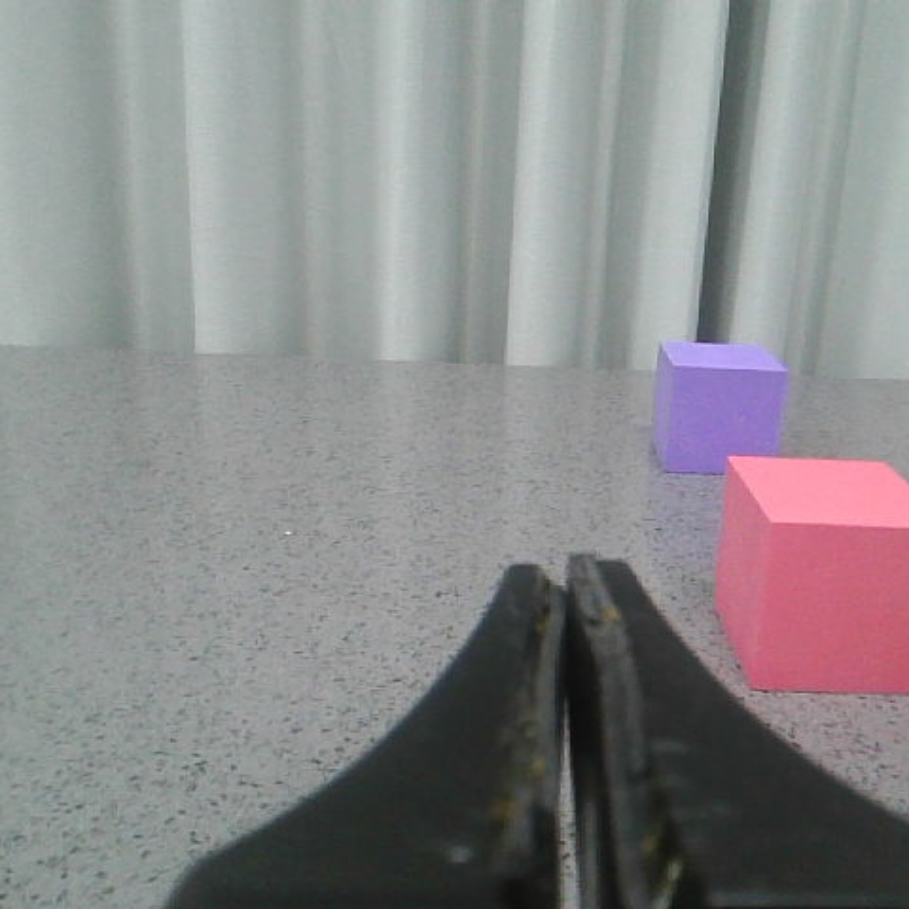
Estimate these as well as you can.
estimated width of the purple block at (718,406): 72 mm
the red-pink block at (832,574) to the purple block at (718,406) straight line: 205 mm
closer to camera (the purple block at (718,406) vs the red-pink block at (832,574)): the red-pink block
